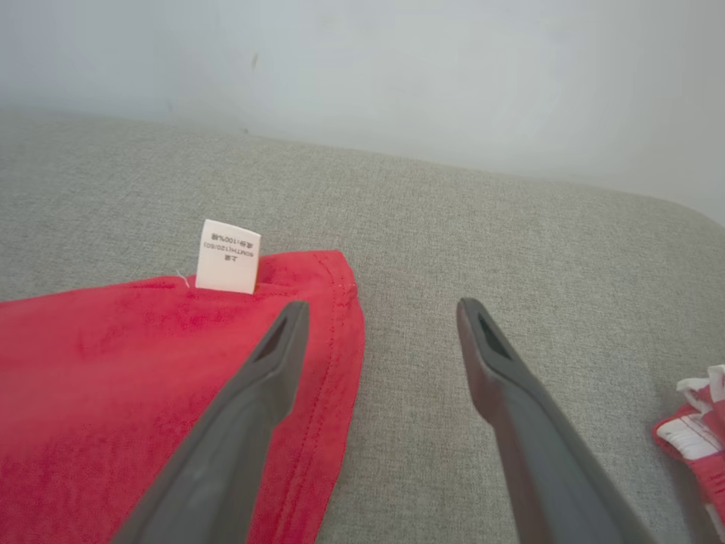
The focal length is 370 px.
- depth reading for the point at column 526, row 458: 6 centimeters
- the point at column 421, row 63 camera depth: 38 centimeters
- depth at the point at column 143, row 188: 27 centimeters
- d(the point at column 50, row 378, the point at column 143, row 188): 16 centimeters
